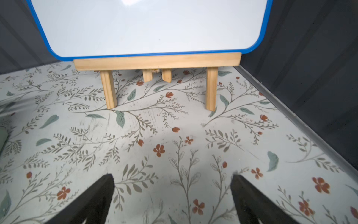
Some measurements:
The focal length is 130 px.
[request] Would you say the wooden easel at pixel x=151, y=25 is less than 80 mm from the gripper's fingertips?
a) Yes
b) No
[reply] b
